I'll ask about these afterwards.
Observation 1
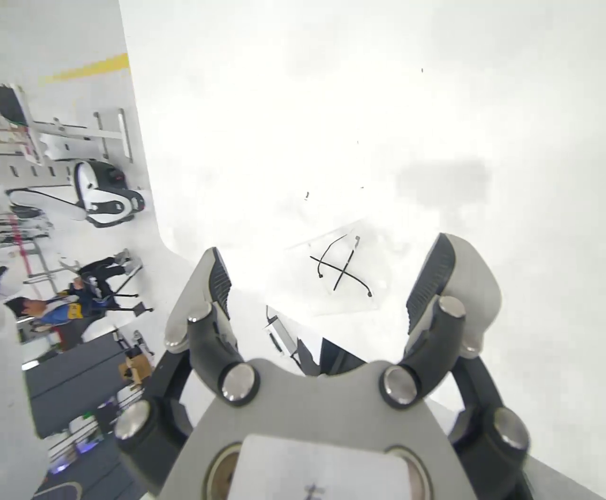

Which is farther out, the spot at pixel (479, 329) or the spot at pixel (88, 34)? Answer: the spot at pixel (88, 34)
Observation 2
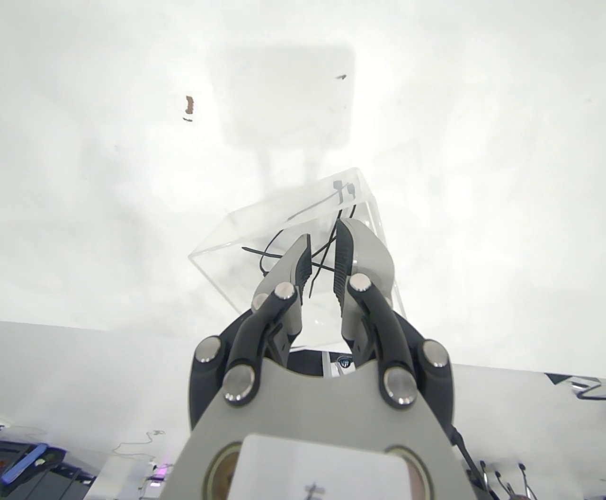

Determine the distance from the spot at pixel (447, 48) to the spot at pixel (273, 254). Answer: 145 mm
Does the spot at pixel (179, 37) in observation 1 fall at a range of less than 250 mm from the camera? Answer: no
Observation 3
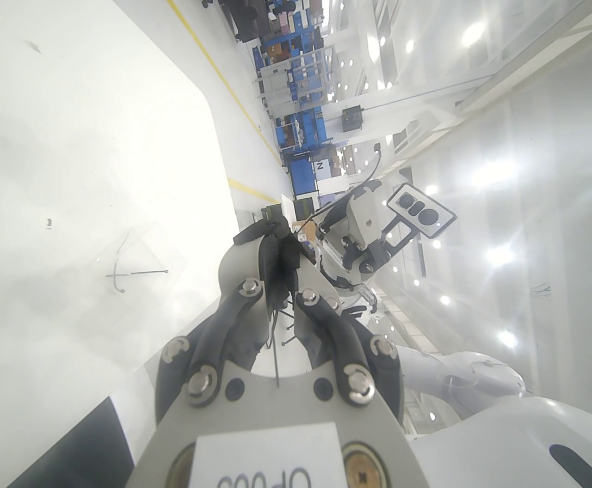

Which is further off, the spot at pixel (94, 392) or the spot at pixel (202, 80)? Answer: the spot at pixel (202, 80)
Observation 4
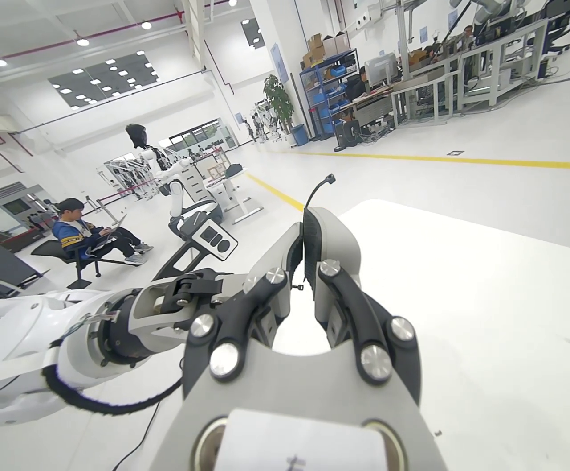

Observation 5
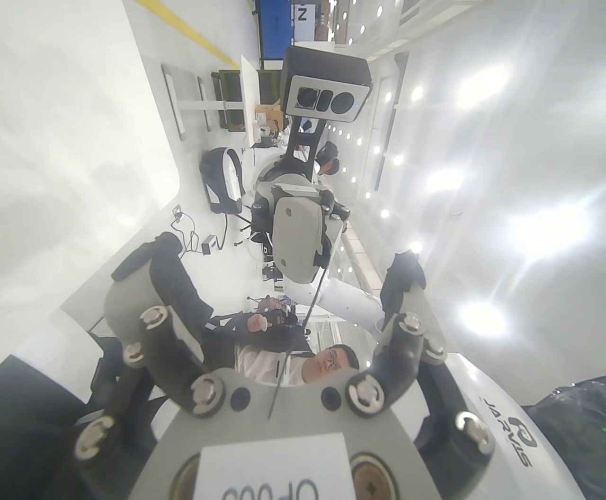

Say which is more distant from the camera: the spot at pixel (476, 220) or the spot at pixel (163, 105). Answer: the spot at pixel (476, 220)
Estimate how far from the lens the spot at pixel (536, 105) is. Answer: 2782 mm
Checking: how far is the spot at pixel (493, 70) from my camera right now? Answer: 3232 mm
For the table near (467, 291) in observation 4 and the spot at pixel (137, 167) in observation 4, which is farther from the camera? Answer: the spot at pixel (137, 167) in observation 4
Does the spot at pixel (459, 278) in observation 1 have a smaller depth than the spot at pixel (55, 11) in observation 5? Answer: yes
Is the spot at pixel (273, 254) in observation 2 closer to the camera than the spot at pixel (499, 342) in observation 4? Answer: yes
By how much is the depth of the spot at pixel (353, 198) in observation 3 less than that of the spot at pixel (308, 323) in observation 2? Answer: 50 mm
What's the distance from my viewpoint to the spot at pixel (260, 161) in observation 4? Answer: 5247 mm
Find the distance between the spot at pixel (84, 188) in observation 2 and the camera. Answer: 133 mm
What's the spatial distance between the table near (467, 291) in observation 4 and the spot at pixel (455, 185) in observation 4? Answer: 1848 mm
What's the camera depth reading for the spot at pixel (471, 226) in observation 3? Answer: 4092 mm
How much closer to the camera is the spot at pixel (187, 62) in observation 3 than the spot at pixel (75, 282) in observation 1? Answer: 532 mm
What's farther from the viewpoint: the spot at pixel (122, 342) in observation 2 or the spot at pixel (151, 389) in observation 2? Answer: the spot at pixel (151, 389) in observation 2
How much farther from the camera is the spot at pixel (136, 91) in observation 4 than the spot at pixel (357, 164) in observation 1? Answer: 5055 mm
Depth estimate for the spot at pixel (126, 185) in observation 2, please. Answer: 131 mm
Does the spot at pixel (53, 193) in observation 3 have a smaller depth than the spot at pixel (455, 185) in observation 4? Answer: yes
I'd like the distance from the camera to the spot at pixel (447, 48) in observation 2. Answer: 92 mm
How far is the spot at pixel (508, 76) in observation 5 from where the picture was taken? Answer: 3065 mm
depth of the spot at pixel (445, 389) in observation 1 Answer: 238 mm
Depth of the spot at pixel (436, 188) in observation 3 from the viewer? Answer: 4909 mm
